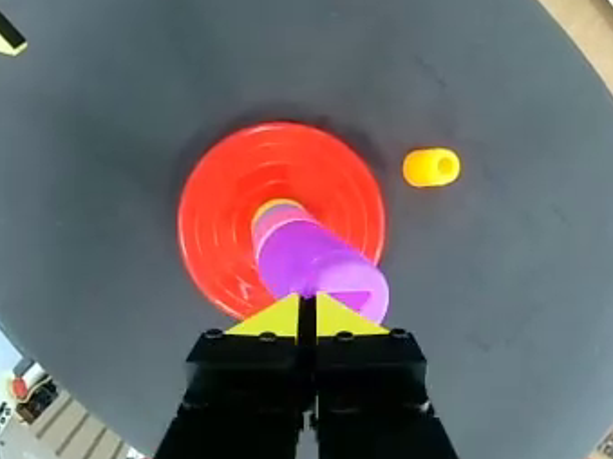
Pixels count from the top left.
Q: Report the depth value at the spot at pixel column 198, row 47. I need it in centimeters. Use a full sentence.
A: Looking through the camera, the spot at pixel column 198, row 47 is about 29.7 cm away.
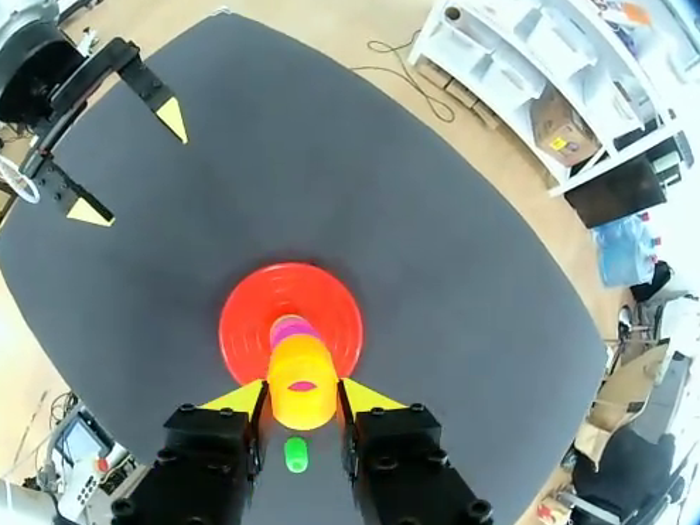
Q: Report the depth value at the spot at pixel column 470, row 404. I need it in centimeters. Use a full sentence.
A: Looking through the camera, the spot at pixel column 470, row 404 is about 38.4 cm away.
